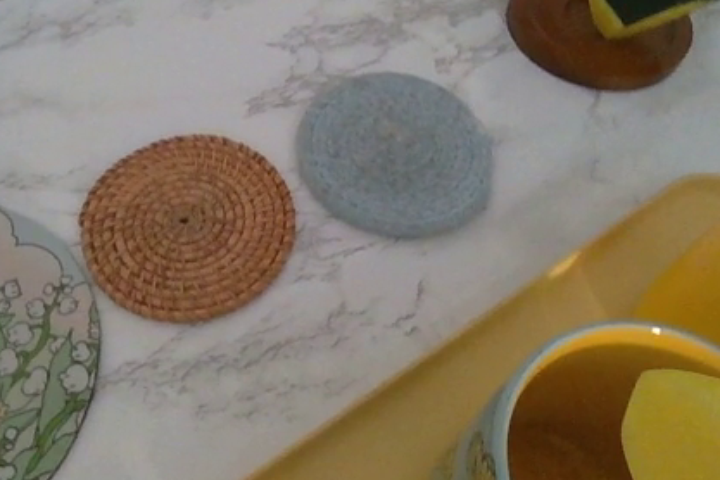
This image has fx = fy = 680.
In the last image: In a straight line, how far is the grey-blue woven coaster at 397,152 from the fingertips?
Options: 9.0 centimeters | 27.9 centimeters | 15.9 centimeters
27.9 centimeters
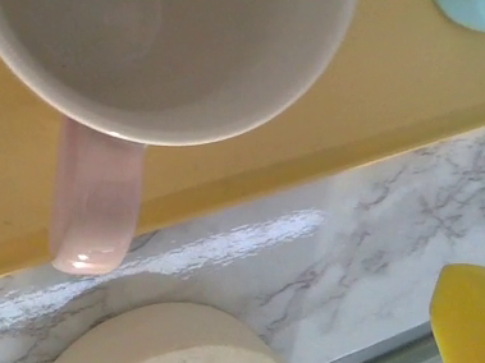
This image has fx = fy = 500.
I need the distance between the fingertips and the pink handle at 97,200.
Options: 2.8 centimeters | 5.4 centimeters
2.8 centimeters
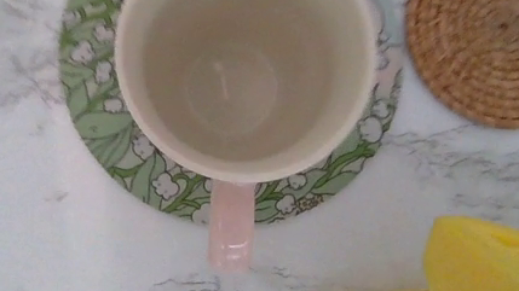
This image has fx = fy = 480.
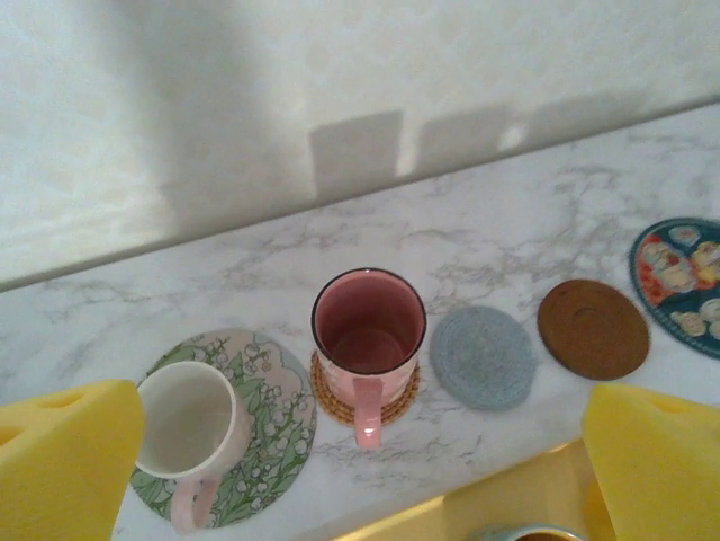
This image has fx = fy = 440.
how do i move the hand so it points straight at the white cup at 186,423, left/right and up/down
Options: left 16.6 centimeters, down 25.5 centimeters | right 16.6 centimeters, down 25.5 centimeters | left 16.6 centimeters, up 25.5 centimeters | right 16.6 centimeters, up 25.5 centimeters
left 16.6 centimeters, down 25.5 centimeters
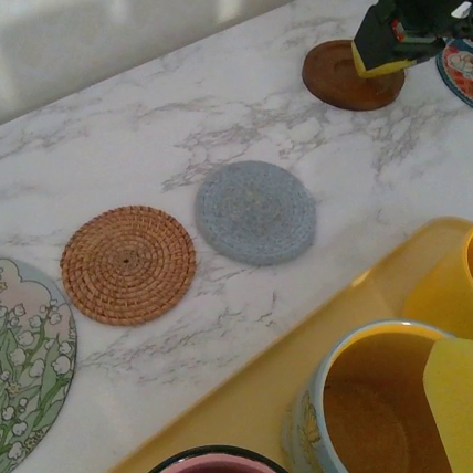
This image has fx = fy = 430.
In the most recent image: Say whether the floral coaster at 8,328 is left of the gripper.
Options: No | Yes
Yes
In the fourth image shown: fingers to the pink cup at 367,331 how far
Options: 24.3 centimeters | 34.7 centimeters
34.7 centimeters
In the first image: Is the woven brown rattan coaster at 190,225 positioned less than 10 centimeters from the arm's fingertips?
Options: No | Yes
No
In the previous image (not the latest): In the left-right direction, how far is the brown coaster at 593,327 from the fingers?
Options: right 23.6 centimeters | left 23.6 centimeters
right 23.6 centimeters
